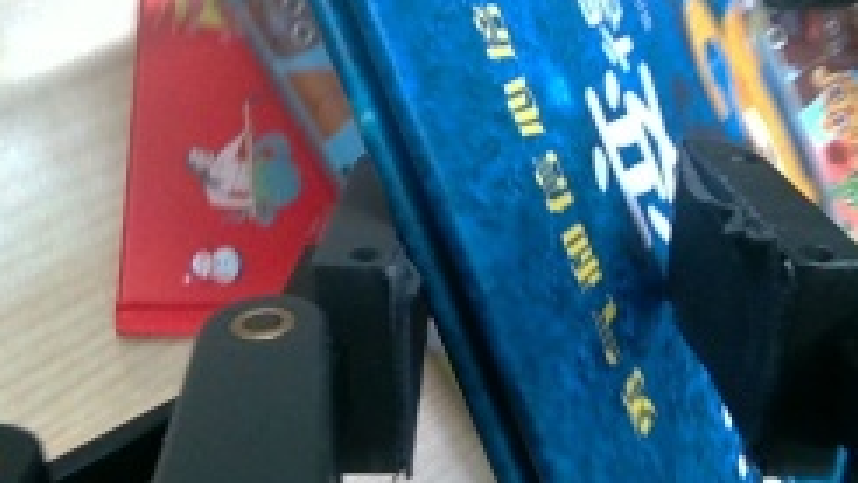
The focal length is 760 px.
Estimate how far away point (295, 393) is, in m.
0.06
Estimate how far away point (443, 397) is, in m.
0.26
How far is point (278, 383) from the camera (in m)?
0.06
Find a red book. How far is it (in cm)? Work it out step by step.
Position in the image: (229, 183)
Edges: (131, 116), (298, 129)
Apparent span = sqrt((298 - 131)**2 + (129 - 116)**2) = 168 px
True span ~ 4.8 cm
Depth = focal length * true span / apparent span = 760 * 4.8 / 168 = 21.7 cm
